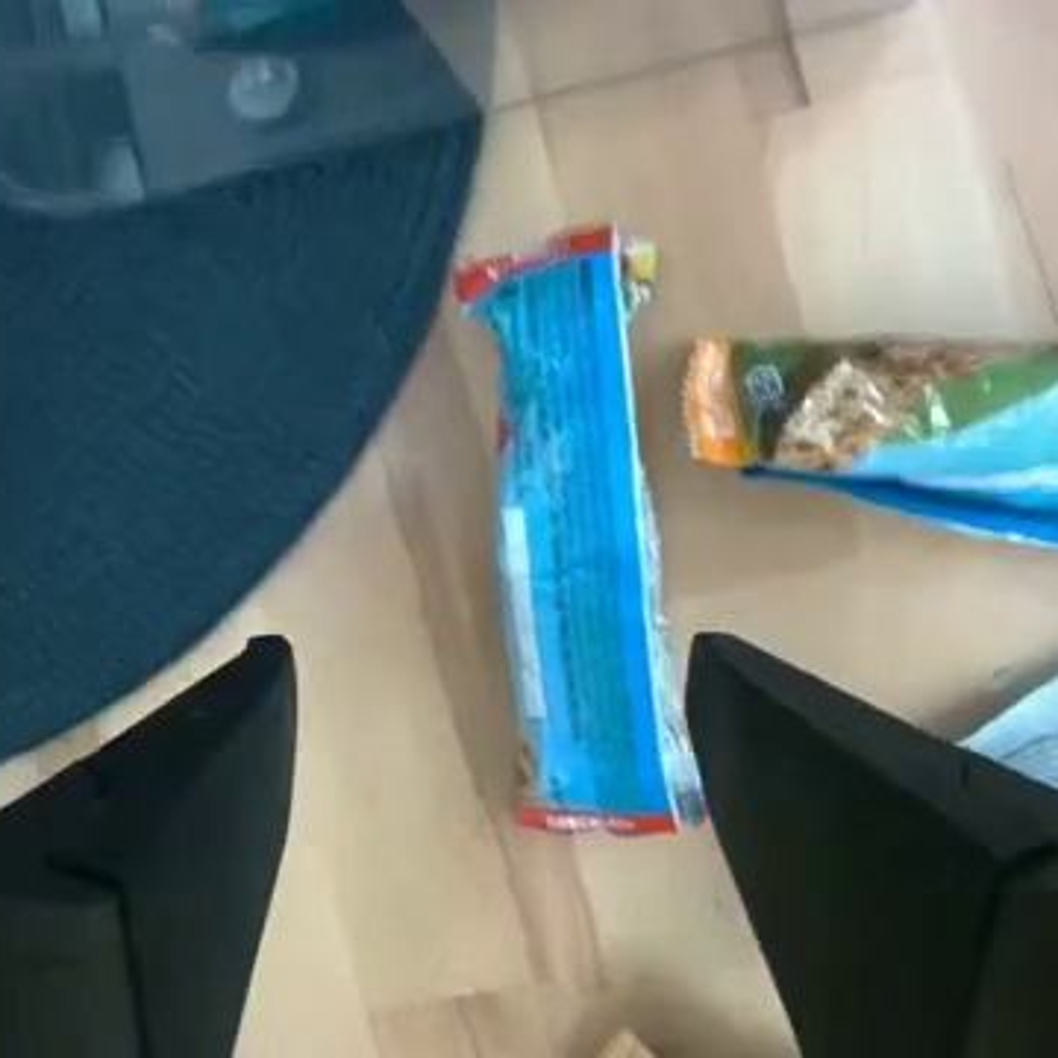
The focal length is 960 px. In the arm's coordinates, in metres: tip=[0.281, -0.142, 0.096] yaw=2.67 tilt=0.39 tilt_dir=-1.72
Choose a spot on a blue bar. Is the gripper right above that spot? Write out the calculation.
Blue bar: pixel (583, 574)
Going straight down, the gripper lands at: (528, 618)
Offset right in the picture ~ 0.011 m
Offset up in the picture ~ 0.009 m
Picture right, in the arm's axes = (cos(yaw), sin(yaw)) = (cos(2.67), sin(2.67)) = (-0.891, 0.454)
Picture up, in the arm's axes = (-sin(yaw), cos(yaw)) = (-0.454, -0.891)
Move = offset right * picture right + offset up * picture up = 0.011 * (-0.891, 0.454) + 0.009 * (-0.454, -0.891) = (-0.014, -0.003) m
Goal = tip + move = (0.281, -0.142) + (-0.014, -0.003) = (0.267, -0.145) m
Length of the move = sqrt((-0.014)**2 + (-0.003)**2) = 0.014 m
Lined up (within 0.02 m)? 0.014 < 0.02, so yes
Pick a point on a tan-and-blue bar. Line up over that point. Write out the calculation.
Tan-and-blue bar: pixel (1018, 442)
Going straight down, the gripper lands at: (528, 618)
Offset right in the picture ~ 0.093 m
Offset up in the picture ~ 0.035 m
Picture right, in the arm's axes = (cos(yaw), sin(yaw)) = (cos(2.67), sin(2.67)) = (-0.891, 0.454)
Picture up, in the arm's axes = (-sin(yaw), cos(yaw)) = (-0.454, -0.891)
Move = offset right * picture right + offset up * picture up = 0.093 * (-0.891, 0.454) + 0.035 * (-0.454, -0.891) = (-0.099, 0.011) m
Goal = tip + move = (0.281, -0.142) + (-0.099, 0.011) = (0.182, -0.131) m
Length of the move = sqrt((-0.099)**2 + 0.011**2) = 0.100 m
Lined up before moving (within 0.02 m)? 0.100 >= 0.02, so no
